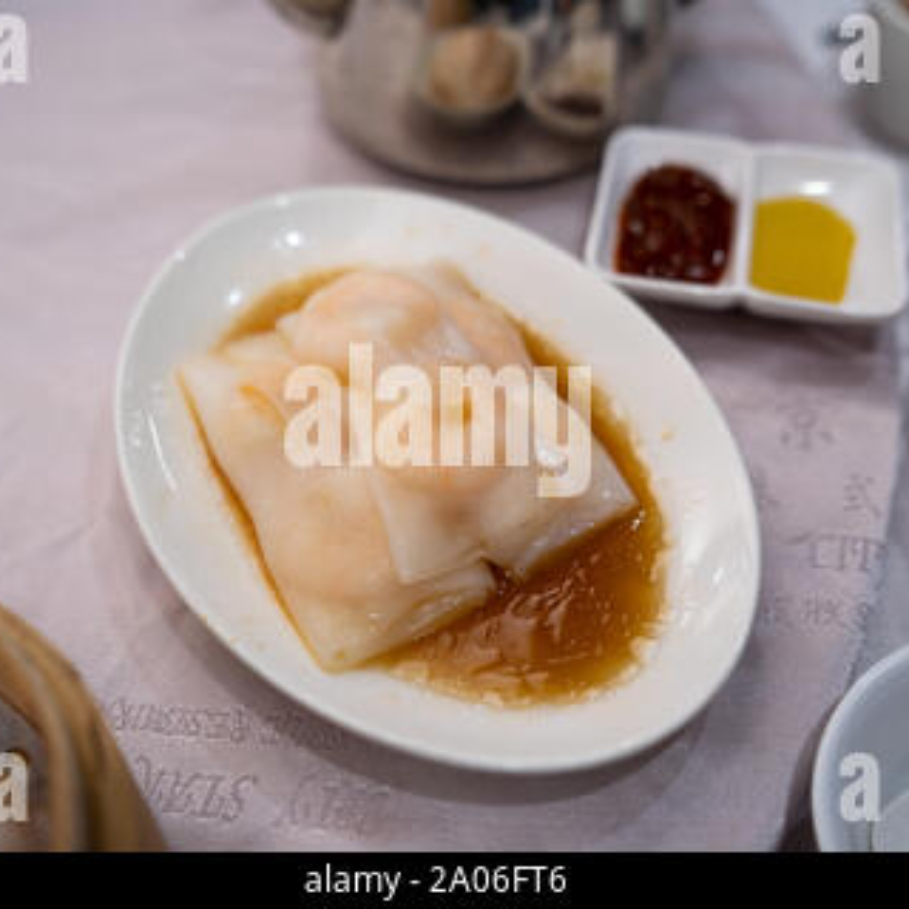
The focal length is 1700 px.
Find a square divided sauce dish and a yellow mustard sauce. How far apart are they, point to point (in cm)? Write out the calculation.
Square divided sauce dish: pixel (768, 225), depth ≈ 66.5 cm
Yellow mustard sauce: pixel (802, 248), depth ≈ 65.9 cm
Gap in the image plane ≈ 1.5 cm
Depth gap = 66.5 − 65.9 = 0.6 cm
Distance = √(gap in the image plane² + depth gap²) = √(1.5² + 0.6²) = 1.6 cm
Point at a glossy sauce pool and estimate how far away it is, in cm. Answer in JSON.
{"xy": [552, 600], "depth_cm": 55.7}
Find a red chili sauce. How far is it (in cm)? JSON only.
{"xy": [674, 228], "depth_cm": 65.8}
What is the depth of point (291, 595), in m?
0.543
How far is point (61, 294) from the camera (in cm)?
65.4
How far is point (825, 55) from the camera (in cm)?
77.1
